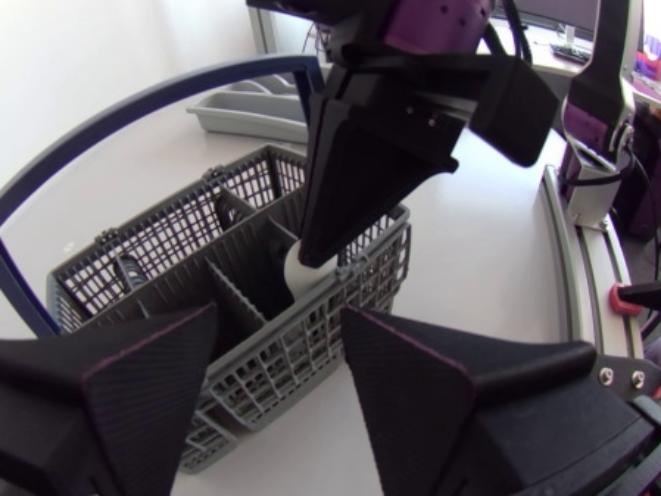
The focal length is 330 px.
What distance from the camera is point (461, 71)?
7.5 centimetres

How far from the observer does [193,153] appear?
1.760ft

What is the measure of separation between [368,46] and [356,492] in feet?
0.830

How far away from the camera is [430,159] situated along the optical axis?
0.112m

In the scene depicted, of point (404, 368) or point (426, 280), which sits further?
point (426, 280)

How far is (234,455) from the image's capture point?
20.6 cm

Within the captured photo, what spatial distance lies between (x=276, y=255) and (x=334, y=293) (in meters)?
0.071

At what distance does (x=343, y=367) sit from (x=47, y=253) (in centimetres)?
46.0

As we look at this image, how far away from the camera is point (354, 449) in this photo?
0.685 feet

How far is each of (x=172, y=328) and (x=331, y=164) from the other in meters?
0.077

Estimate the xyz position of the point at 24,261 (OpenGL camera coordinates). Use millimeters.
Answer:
(-480, -32, -365)

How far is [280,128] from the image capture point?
1.649ft

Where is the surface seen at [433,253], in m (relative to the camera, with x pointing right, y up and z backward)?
(0.107, -0.007, -0.334)

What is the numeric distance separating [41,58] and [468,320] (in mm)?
867

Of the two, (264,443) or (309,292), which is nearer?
(309,292)

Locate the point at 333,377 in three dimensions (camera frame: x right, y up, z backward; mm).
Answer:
(5, -102, -251)

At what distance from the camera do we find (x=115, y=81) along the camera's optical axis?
631mm

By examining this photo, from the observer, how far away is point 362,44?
0.104 m

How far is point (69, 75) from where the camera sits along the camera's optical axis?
502 mm

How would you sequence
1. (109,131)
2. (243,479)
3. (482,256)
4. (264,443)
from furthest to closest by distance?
(482,256) → (264,443) → (243,479) → (109,131)

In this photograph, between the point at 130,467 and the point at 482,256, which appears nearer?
the point at 130,467

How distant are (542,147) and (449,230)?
300 mm

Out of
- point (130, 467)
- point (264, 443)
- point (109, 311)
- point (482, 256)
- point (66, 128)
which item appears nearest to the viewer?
point (130, 467)
